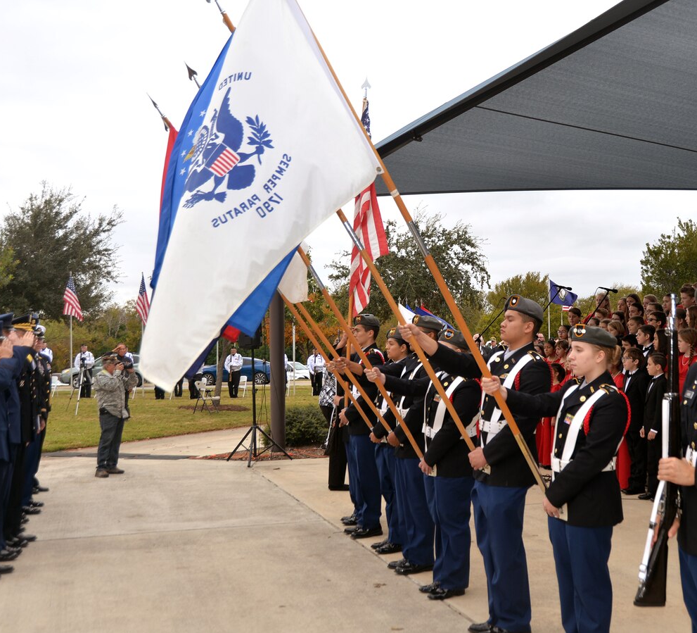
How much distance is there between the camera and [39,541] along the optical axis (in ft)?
25.6

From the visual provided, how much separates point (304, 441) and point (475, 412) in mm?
9200

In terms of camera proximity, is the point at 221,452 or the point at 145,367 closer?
the point at 145,367

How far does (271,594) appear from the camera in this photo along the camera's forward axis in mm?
5845

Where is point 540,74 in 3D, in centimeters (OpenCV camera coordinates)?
(172, -215, 733)

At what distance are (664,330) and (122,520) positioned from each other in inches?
252

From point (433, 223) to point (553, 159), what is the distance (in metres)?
20.5

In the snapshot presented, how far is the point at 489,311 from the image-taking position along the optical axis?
5259 centimetres

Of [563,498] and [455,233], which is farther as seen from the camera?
[455,233]

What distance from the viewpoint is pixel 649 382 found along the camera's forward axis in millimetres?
9706

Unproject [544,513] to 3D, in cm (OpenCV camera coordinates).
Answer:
(202, 203, 836)

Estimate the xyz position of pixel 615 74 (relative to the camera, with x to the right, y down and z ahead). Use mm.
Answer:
(2370, -2139, 7249)

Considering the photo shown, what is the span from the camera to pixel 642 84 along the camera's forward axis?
7.42 meters

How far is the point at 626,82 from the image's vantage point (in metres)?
7.39

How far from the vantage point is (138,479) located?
37.8ft

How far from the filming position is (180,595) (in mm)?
5866

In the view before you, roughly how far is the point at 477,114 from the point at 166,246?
4.94 metres

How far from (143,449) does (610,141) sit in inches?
407

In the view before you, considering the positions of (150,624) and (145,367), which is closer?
(145,367)

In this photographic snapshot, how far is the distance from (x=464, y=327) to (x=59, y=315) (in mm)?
35761

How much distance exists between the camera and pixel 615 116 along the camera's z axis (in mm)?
8271

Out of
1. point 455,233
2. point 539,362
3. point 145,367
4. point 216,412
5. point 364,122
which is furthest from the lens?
point 455,233

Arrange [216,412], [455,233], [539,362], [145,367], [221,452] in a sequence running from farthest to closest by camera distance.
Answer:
[455,233]
[216,412]
[221,452]
[539,362]
[145,367]
